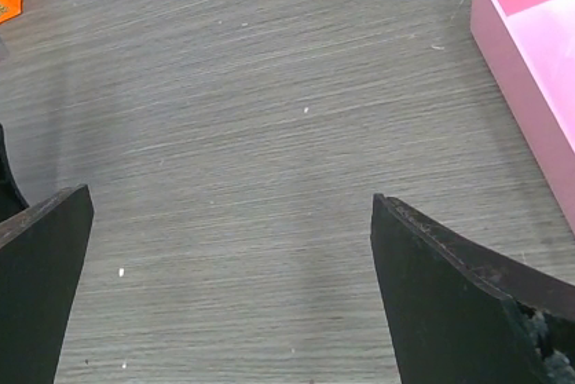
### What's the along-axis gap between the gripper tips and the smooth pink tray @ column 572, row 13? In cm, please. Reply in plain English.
The approach-axis offset between the TCP and the smooth pink tray @ column 572, row 13 is 19.0cm.

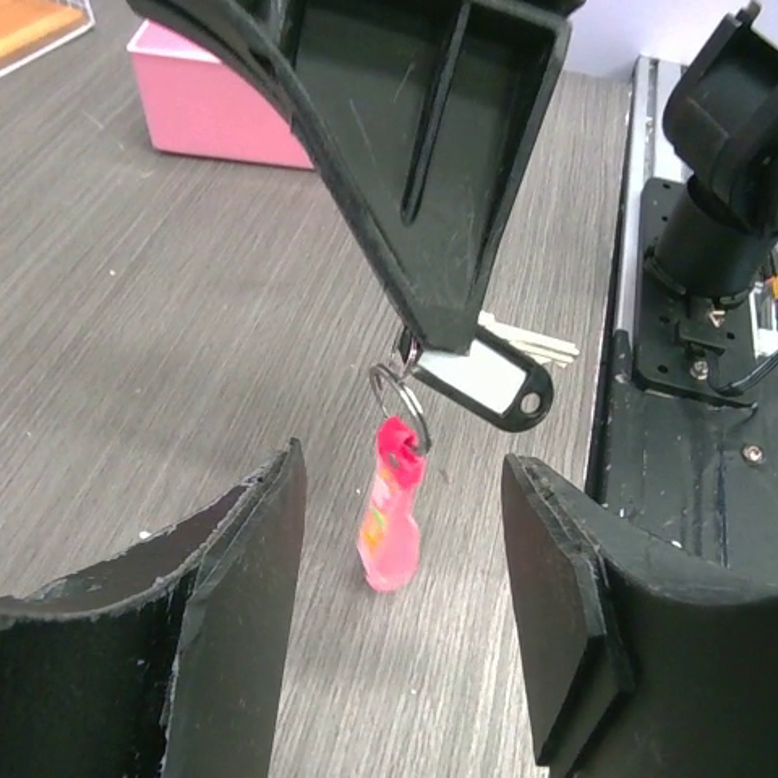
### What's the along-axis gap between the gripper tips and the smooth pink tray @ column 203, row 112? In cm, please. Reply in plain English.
The approach-axis offset between the TCP and the smooth pink tray @ column 203, row 112 is 32.4cm.

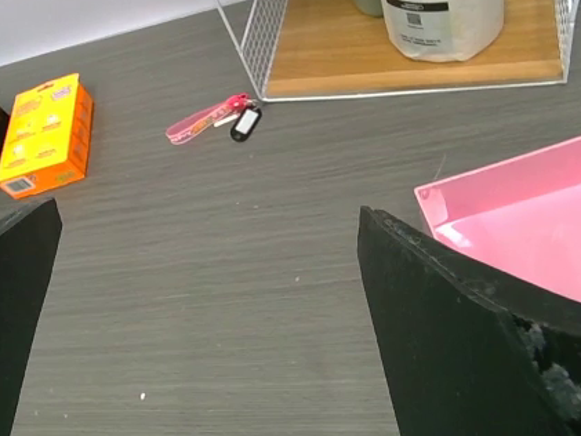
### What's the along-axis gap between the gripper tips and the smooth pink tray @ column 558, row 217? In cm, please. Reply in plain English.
The approach-axis offset between the TCP and the smooth pink tray @ column 558, row 217 is 15.5cm.

